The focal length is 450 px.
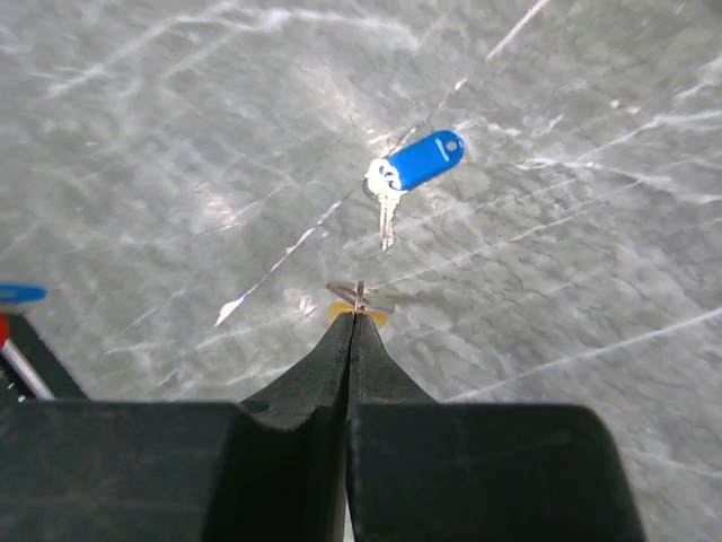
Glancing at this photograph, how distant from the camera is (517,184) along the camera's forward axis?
9.86 inches

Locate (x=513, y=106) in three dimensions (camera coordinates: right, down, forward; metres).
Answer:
(0.082, -0.092, 0.251)

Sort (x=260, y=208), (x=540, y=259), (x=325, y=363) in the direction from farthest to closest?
(x=260, y=208)
(x=540, y=259)
(x=325, y=363)

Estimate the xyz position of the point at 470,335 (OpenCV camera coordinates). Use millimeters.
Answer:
(58, 39, 255)

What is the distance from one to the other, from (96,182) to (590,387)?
33.3cm

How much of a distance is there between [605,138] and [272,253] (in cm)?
20.3

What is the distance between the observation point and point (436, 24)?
0.258m

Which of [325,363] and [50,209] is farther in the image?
[50,209]

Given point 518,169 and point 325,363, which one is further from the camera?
point 518,169

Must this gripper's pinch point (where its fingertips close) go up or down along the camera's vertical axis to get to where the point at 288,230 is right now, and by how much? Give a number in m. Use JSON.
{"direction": "up", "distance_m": 0.042}

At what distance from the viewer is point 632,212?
241 millimetres

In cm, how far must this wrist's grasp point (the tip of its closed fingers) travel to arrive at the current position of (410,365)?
12.1

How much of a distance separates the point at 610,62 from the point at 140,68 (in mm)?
289

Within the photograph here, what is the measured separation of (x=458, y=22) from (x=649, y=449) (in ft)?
0.862

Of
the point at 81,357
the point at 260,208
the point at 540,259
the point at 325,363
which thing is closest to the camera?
the point at 325,363

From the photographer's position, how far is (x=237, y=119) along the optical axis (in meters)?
0.278

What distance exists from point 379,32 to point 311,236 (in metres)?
0.129

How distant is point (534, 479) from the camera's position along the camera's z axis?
0.030 m

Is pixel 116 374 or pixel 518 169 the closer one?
pixel 518 169

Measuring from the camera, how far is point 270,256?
27.4cm

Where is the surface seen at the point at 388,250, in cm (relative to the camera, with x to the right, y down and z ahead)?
(1.1, -1.1, 26.2)

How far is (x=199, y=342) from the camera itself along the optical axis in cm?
28.2

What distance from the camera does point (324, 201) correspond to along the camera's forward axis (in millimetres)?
269

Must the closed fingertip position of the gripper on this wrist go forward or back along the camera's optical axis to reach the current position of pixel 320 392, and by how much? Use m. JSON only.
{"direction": "back", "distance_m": 0.066}

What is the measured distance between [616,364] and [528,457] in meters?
0.247

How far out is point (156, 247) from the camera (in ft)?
0.942

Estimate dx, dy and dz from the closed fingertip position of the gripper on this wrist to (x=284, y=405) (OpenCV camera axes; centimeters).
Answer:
(-0.9, 0.5, -7.3)
